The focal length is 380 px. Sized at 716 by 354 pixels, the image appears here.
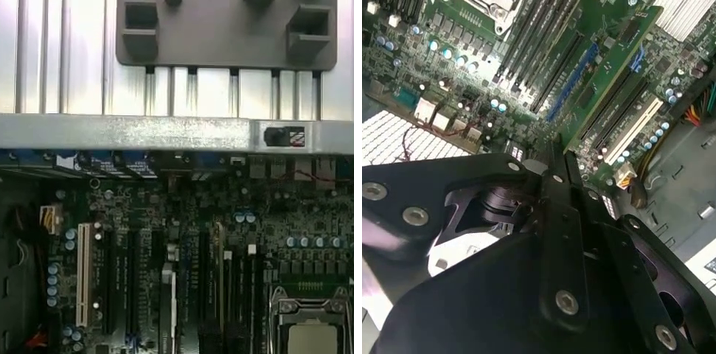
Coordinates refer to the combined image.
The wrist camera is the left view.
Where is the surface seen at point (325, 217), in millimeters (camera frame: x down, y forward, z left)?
(36, 327, -133)

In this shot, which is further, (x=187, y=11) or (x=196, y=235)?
(x=187, y=11)

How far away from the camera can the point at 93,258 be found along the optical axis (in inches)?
12.84

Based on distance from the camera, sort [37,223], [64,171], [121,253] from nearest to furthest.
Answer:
1. [64,171]
2. [37,223]
3. [121,253]

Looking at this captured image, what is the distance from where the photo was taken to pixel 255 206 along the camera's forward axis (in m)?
0.328

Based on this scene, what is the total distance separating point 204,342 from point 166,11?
307 millimetres

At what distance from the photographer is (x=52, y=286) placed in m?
0.317

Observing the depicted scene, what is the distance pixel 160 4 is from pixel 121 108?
0.339 ft

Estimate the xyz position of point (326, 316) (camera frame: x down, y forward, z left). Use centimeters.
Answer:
(12.2, 31.4, -13.1)

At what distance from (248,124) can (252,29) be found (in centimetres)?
20.8

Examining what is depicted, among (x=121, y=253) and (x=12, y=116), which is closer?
(x=12, y=116)

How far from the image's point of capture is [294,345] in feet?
1.022

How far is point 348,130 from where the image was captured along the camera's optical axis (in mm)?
180

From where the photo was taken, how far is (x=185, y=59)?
1.156 ft

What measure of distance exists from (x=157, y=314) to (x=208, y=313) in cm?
4.3

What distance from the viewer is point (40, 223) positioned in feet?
0.969

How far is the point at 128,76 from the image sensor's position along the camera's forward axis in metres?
0.357
